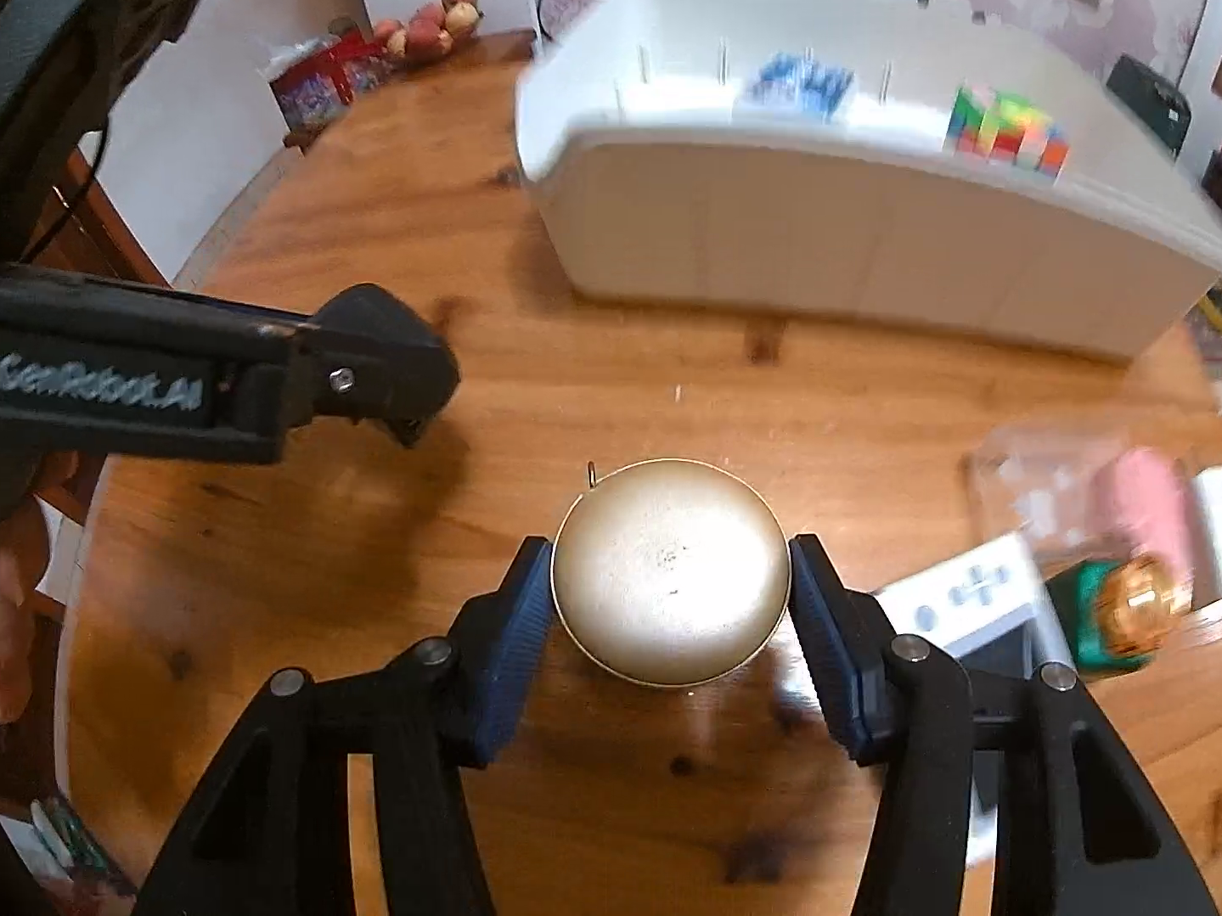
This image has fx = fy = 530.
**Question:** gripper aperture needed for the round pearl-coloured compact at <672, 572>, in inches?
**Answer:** About 1.9in

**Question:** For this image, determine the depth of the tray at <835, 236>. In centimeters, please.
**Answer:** About 15.8cm

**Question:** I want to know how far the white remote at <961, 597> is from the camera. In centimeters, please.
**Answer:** About 11.8cm

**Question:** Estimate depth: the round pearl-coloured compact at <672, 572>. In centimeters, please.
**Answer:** About 10.0cm

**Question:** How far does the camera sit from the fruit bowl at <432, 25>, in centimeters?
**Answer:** About 76.6cm

